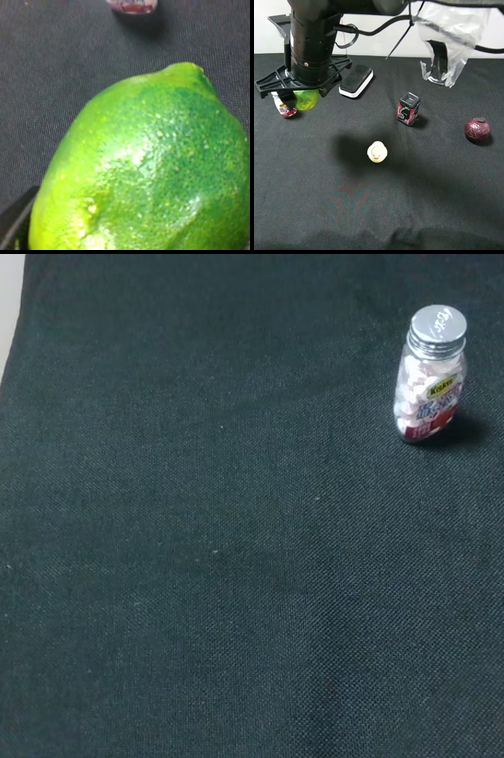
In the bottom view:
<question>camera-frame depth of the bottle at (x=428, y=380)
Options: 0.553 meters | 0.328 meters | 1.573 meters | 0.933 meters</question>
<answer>0.328 meters</answer>
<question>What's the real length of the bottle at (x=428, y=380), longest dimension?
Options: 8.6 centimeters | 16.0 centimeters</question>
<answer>8.6 centimeters</answer>
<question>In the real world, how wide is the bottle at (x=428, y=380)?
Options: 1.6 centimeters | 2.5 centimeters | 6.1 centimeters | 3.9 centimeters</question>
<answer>3.9 centimeters</answer>
